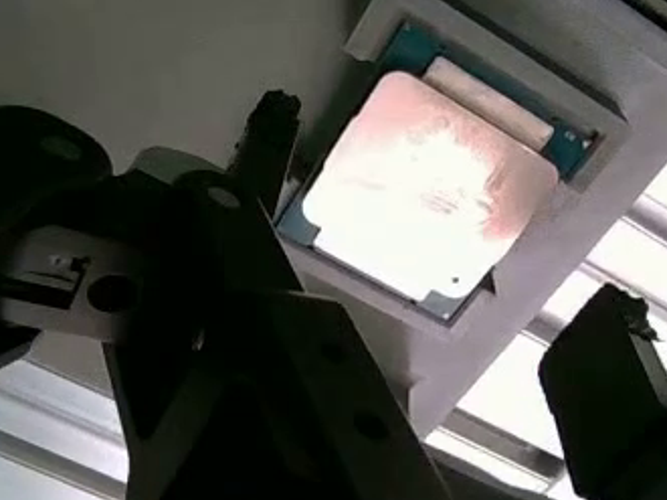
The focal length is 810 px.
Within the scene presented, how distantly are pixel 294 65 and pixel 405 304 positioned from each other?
2.27 inches

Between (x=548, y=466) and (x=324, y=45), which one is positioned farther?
(x=548, y=466)

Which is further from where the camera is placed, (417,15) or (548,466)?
(548,466)

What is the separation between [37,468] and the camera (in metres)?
0.246

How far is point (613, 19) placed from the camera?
13.8cm

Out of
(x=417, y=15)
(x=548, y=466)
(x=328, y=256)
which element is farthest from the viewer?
(x=548, y=466)

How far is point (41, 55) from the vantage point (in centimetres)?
17.3

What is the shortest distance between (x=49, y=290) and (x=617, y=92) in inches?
4.77

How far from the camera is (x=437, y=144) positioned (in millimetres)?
160

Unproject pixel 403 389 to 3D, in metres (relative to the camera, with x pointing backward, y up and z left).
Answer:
(-0.210, -0.037, -0.019)

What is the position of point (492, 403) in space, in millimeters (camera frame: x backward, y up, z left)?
(-221, -43, -45)

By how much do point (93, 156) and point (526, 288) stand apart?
0.119 metres

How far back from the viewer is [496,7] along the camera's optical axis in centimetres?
16.0

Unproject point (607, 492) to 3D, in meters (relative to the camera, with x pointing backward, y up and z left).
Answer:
(-0.119, -0.037, -0.042)

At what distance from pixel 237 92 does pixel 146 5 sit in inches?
0.97

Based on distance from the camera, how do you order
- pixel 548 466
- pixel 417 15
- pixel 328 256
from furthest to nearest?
pixel 548 466, pixel 328 256, pixel 417 15

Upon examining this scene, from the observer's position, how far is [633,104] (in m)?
0.167

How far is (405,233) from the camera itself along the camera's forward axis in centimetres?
17.1

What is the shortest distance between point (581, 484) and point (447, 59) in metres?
0.082

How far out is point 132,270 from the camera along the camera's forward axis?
0.103 m

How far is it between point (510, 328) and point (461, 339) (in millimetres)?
12

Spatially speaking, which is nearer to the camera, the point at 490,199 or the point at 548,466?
the point at 490,199

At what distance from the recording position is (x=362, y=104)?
0.158 m
